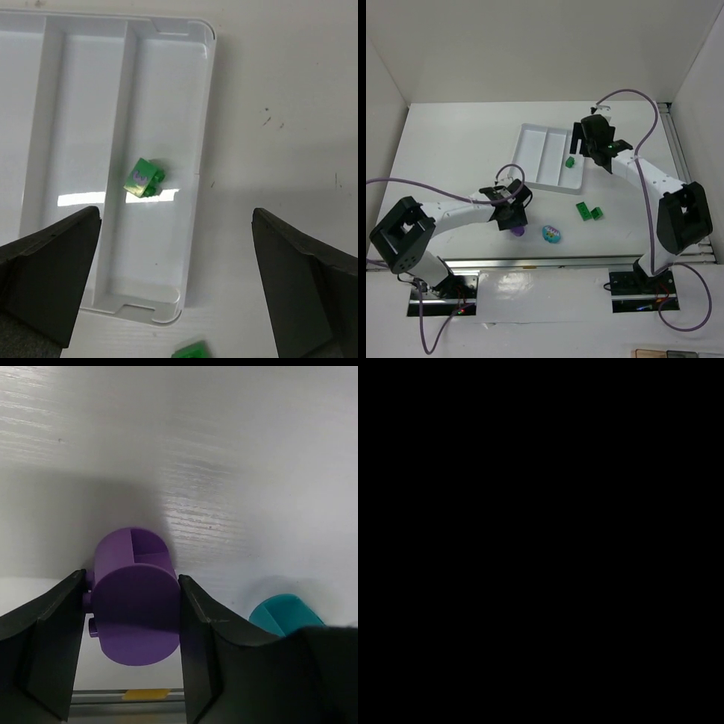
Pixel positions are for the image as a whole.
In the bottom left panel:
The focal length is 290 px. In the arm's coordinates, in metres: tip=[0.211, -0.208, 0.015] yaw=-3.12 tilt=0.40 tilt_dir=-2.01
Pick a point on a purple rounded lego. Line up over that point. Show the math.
Purple rounded lego: pixel (135, 602)
Going straight down, the gripper lands at: (129, 580)
Error right in the picture: about -0.002 m
Error up in the picture: about 0.011 m (measured parallel to the ground, though from here the point appears below the landing spot)
Picture right, in the arm's axes = (cos(yaw), sin(yaw)) = (cos(-3.12), sin(-3.12)) = (-1.000, -0.022)
Picture up, in the arm's axes = (-sin(yaw), cos(yaw)) = (0.022, -1.000)
Move = error right * picture right + error up * picture up = -0.002 * (-1.000, -0.022) + 0.011 * (0.022, -1.000) = (0.002, -0.011) m
Goal = tip + move = (0.211, -0.208) + (0.002, -0.011) = (0.213, -0.219) m
Distance to move = sqrt(0.002^2 + (-0.011)^2) = 0.011 m
Lined up before the move (within 0.02 m)? 0.011 < 0.02, so yes
